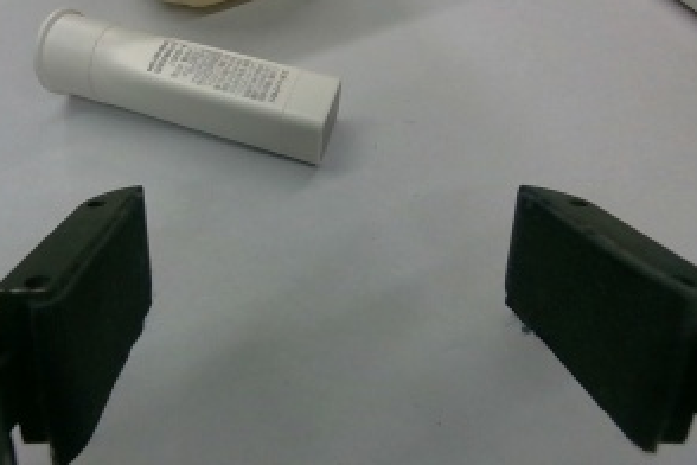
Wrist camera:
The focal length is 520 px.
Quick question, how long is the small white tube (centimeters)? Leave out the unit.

8.9

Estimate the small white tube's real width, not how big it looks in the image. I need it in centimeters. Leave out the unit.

2.4

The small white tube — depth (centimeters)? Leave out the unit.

14.3

